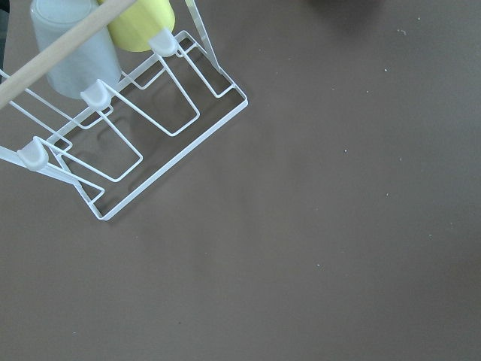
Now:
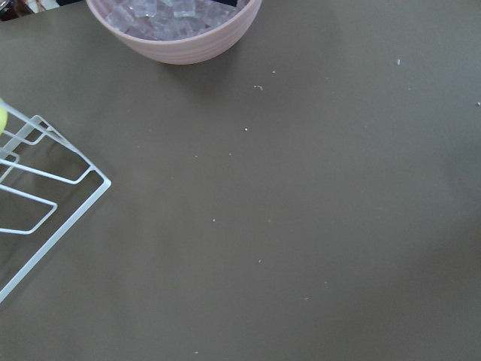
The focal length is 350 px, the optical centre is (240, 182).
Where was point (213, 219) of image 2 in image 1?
[344, 149]
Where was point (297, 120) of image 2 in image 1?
[438, 68]
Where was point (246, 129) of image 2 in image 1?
[385, 70]
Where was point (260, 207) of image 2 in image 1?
[391, 144]
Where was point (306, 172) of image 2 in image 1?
[441, 118]
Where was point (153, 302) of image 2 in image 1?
[280, 214]
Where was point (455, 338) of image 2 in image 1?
out of view
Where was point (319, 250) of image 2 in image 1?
[446, 191]
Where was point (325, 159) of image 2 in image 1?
[462, 108]
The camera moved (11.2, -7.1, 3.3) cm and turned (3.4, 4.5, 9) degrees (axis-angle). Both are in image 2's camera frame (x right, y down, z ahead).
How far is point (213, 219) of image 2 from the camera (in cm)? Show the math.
In image 1: (344, 149)
Lens distortion: small
With the camera's turn undone = (344, 149) rotated by (-3.4, -4.5, -9) degrees = (310, 157)
Shift in x = 310 − 213 = 97 px
Pixels from centre = 310 − 240 = 70 px
Depth = (focal length × move right − pixels from centre × move ahead) ÷ shift = (350 × 11.2 − 70 × 3.3) ÷ 97 = (3920 − 231) ÷ 97 = 3689 ÷ 97 = 38.0 cm
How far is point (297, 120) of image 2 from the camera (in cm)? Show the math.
In image 1: (438, 68)
Lens distortion: small
With the camera's turn undone = (438, 68) rotated by (-3.4, -4.5, -9) degrees = (383, 69)
Shift in x = 383 − 297 = 86 px
Pixels from centre = 383 − 240 = 143 px
Depth = (focal length × move right − pixels from centre × move ahead) ÷ shift = (350 × 11.2 − 143 × 3.3) ÷ 86 = (3920 − 471.9) ÷ 86 = 3448.1 ÷ 86 = 40.1 cm
